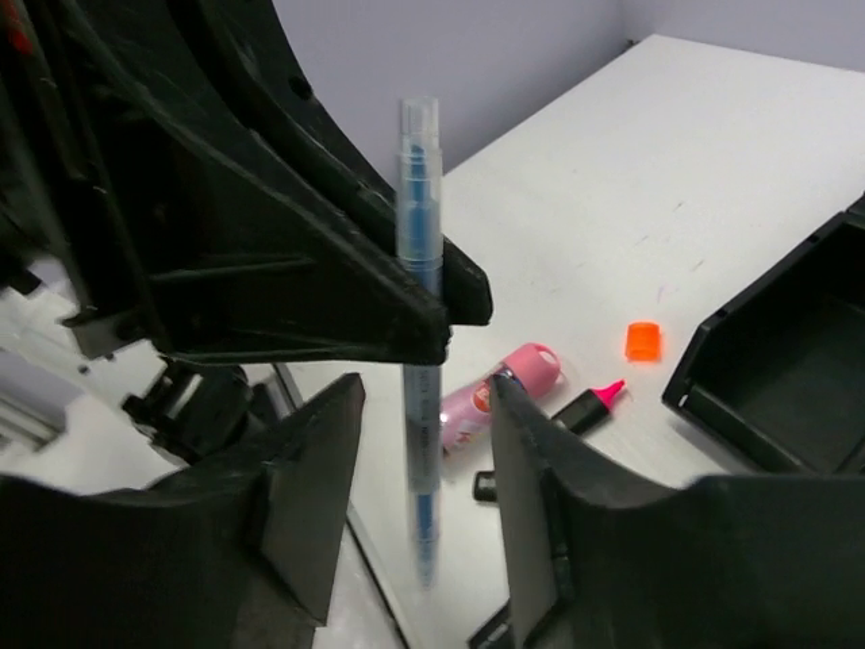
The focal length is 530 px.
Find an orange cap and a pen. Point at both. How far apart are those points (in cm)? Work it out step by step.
Orange cap: at (644, 334), depth: about 44.7 cm
Pen: at (419, 219), depth: about 11.1 cm
Difference across the image: about 17.7 cm
Depth difference = 44.7 - 11.1 = 33.6 cm
Straight-line distance = sqrt(difference across the image^2 + depth difference^2) = sqrt(17.7^2 + 33.6^2) = 38.0 cm
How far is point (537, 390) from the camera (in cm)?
44.0
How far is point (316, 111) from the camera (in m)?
0.143
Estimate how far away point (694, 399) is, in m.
0.367
